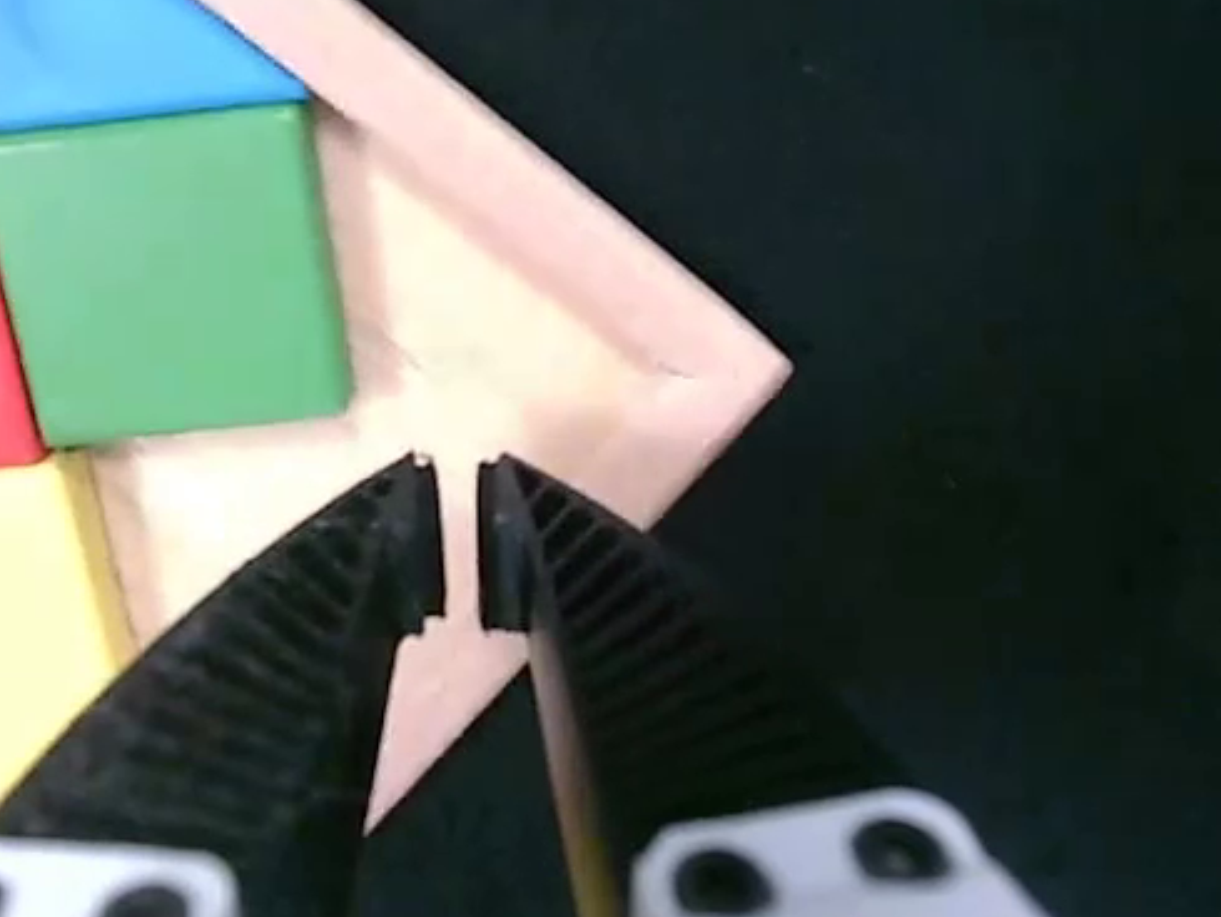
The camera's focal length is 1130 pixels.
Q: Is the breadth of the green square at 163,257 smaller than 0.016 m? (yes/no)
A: No.
